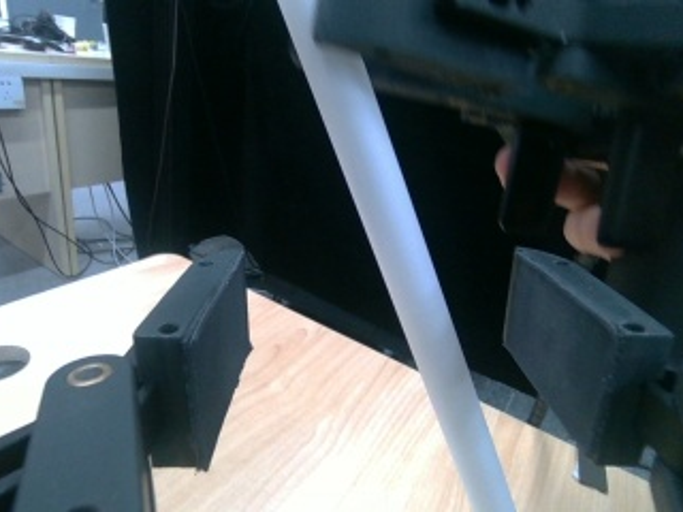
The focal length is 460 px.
d(the surface at <150, 52>, the surface at <338, 212>): 68 centimetres
the surface at <605, 73> to the surface at <20, 126> straight line: 160 centimetres
the surface at <20, 126> distance to camera: 130 centimetres
range to the surface at <165, 478>: 31 centimetres
the surface at <383, 476> to the surface at <269, 242> straight line: 127 centimetres
